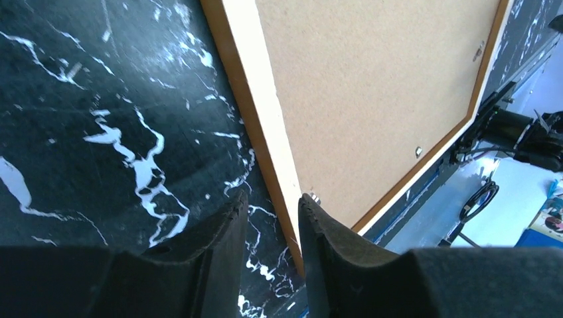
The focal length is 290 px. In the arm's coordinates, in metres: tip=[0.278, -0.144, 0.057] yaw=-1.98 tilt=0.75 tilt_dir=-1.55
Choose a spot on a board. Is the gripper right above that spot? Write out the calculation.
Board: pixel (358, 73)
Spot straight below the gripper: (229, 162)
Error right in the image ≈ 0.103 m
Error up in the image ≈ 0.038 m
Image right, in the arm's axes = (cos(yaw), sin(yaw)) = (cos(-1.98), sin(-1.98)) = (-0.398, -0.917)
Image up, in the arm's axes = (-sin(yaw), cos(yaw)) = (0.917, -0.398)
Move = error right × image right + error up × image up = 0.103 × (-0.398, -0.917) + 0.038 × (0.917, -0.398) = (-0.006, -0.110) m
Target = tip + move = (0.278, -0.144) + (-0.006, -0.110) = (0.272, -0.254) m
Length of the move = √((-0.006)² + (-0.110)²) = 0.110 m
Lined up (within 0.02 m)? 0.110 ≥ 0.02, so no
